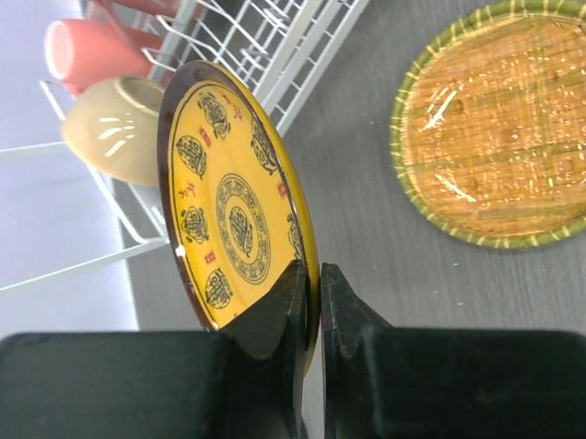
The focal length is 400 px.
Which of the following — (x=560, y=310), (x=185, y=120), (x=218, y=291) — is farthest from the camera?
(x=560, y=310)

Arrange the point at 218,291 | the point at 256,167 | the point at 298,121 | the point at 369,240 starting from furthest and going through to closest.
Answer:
the point at 298,121 → the point at 369,240 → the point at 218,291 → the point at 256,167

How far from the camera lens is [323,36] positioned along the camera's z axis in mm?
345

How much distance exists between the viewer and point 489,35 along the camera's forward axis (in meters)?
0.282

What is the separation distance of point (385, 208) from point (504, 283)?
11.9 centimetres

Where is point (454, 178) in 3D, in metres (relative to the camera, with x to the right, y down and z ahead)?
(0.130, -0.033, 0.310)

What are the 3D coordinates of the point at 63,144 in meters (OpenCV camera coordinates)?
(-0.252, -0.082, 0.451)

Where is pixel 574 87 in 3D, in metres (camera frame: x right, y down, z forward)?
(0.192, -0.090, 0.255)

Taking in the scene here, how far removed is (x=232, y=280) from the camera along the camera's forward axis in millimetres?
205

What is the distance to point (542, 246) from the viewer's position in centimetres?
28.9

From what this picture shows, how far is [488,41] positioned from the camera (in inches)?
11.16

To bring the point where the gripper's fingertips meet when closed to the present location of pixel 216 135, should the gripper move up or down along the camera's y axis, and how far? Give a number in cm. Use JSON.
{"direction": "up", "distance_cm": 5.7}

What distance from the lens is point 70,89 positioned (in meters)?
0.428

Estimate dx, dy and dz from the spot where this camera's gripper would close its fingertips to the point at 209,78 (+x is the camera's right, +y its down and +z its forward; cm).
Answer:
(-4.1, -7.7, 1.7)

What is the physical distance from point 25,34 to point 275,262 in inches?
26.77

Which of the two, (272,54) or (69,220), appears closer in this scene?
(272,54)

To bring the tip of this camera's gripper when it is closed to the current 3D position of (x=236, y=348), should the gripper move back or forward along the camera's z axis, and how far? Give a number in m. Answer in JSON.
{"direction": "back", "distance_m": 0.108}

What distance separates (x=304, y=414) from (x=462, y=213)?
30.4cm

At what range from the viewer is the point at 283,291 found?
0.106 m

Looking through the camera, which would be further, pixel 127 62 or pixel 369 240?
pixel 127 62

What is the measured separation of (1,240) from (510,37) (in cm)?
65.1

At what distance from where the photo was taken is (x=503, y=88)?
11.26 inches

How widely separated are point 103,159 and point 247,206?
22.4 cm

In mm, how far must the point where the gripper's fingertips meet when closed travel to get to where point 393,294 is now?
246

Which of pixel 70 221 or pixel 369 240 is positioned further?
pixel 70 221

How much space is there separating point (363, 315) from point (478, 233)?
0.244 metres

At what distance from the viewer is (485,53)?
0.287m
